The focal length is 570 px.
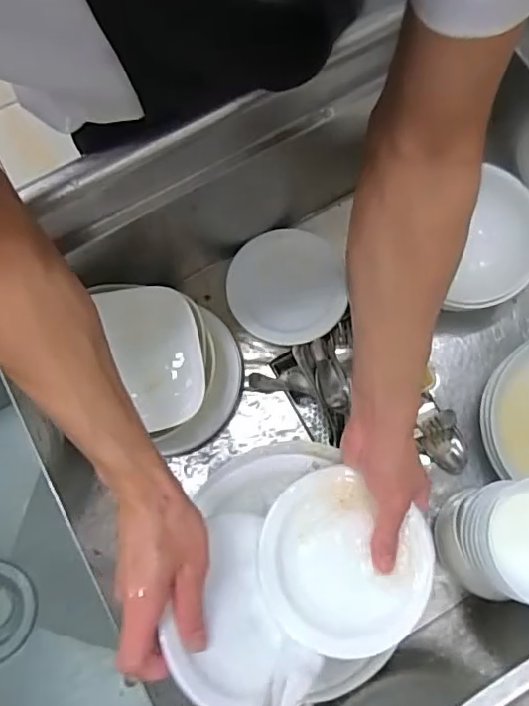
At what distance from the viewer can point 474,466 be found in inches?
25.79

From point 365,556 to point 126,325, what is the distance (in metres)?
0.32

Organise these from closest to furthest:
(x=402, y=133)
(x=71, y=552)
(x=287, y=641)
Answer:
(x=402, y=133), (x=287, y=641), (x=71, y=552)

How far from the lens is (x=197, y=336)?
0.61 m

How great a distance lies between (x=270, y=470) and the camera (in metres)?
0.63

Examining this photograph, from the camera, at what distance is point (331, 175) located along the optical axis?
73.2 cm

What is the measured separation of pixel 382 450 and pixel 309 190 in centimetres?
41.0

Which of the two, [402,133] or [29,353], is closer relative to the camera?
[402,133]

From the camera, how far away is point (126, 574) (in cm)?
42.1

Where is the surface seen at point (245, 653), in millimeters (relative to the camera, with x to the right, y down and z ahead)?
(-14, 234, 457)

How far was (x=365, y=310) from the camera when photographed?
445mm

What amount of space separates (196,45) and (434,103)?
260 mm

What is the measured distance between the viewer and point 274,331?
0.72 metres

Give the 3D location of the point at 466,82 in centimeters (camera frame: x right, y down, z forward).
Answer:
(11.9, -15.8, 32.4)

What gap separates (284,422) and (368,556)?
0.754 ft

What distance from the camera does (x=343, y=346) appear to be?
708mm

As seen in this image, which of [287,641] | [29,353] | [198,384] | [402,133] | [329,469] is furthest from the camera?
[198,384]

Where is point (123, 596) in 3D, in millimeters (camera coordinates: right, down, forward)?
(-99, 172, 418)

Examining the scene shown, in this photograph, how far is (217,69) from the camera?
507 mm

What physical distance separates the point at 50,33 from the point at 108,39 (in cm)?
3.1

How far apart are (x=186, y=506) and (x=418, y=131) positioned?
0.31 metres

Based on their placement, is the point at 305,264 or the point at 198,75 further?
the point at 305,264

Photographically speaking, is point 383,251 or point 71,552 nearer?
point 383,251
